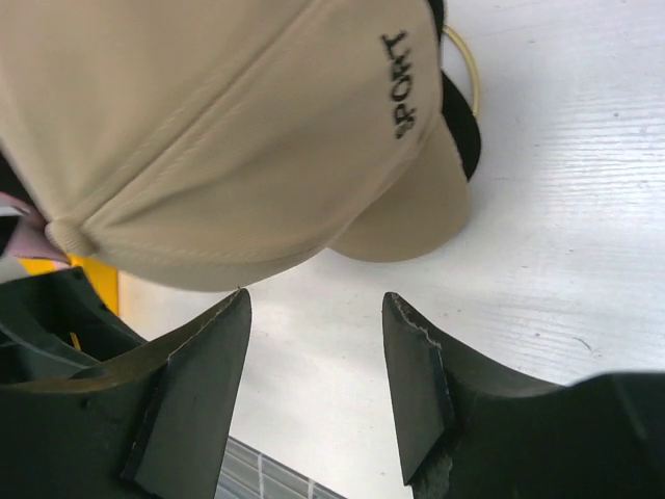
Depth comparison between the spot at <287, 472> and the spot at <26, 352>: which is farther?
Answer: spot at <287, 472>
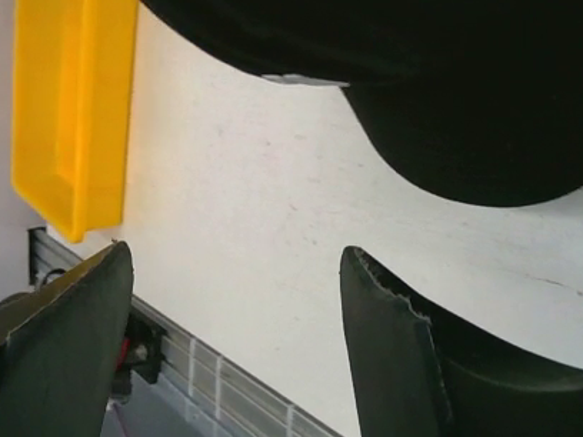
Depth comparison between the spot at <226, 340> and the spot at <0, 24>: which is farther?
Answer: spot at <0, 24>
